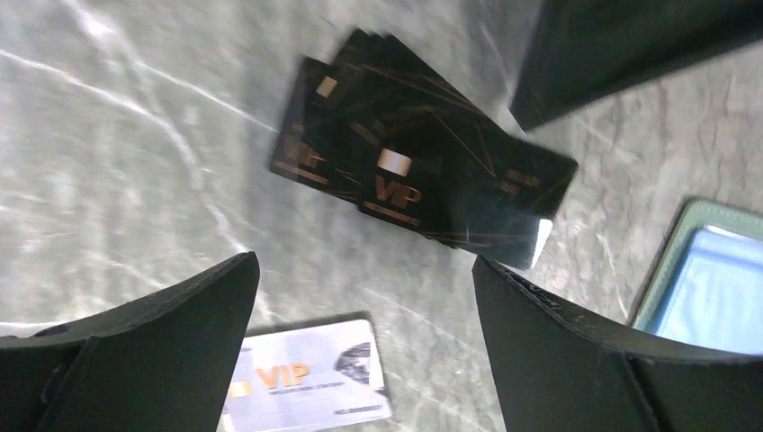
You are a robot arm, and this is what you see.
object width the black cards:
65mm
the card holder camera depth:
169mm
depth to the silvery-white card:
197mm
